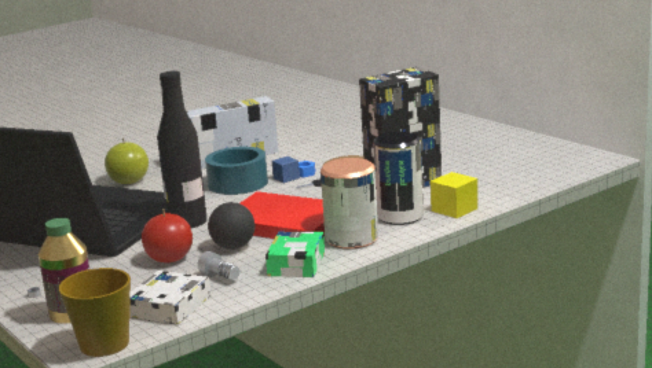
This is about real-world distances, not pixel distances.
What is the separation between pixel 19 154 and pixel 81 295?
0.921 feet

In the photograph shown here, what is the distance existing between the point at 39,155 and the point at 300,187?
1.482 ft

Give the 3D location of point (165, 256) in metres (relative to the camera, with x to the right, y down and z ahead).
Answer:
(-0.218, 0.098, 1.488)

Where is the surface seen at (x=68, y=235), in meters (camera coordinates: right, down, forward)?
(-0.318, 0.064, 1.343)

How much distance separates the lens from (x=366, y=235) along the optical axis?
4.972ft

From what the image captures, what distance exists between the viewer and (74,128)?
216.6 centimetres

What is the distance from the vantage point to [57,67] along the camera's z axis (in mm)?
2666

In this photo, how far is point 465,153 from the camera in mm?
1862

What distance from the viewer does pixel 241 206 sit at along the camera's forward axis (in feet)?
5.012

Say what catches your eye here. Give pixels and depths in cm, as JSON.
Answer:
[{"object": "bottle", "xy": [179, 155], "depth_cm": 158.8}, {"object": "laptop", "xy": [18, 186], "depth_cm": 152.9}, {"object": "box", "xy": [403, 113], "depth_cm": 166.5}, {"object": "block", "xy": [454, 195], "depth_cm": 158.6}]

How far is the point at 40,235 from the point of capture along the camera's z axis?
1.581 m

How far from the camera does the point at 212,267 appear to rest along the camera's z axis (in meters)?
1.448

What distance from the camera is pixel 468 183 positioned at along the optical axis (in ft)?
5.241

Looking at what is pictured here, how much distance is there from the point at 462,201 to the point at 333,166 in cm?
20.9
